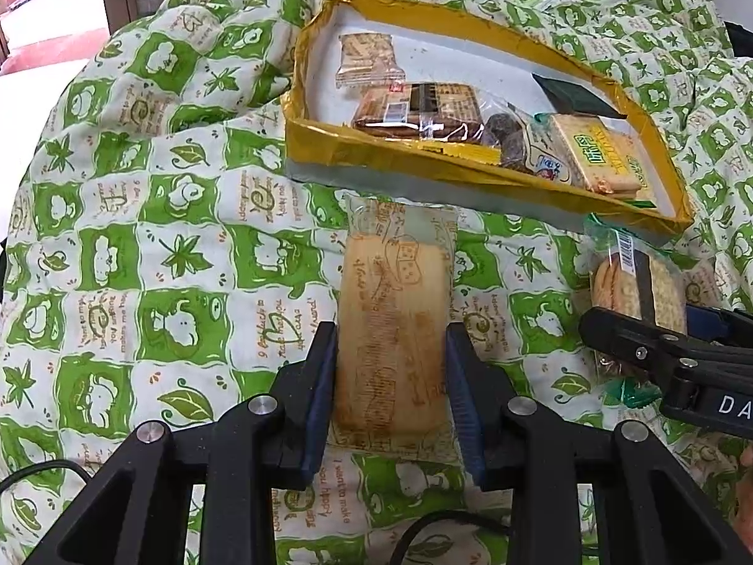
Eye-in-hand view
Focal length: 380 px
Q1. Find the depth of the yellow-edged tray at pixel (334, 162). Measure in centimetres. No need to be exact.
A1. 19 centimetres.

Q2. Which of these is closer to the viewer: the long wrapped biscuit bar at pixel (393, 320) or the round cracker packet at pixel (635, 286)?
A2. The long wrapped biscuit bar.

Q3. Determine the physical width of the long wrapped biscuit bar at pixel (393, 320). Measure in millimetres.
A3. 33 millimetres.

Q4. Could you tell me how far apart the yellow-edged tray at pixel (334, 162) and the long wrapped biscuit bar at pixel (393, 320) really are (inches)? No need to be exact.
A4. 4 inches.

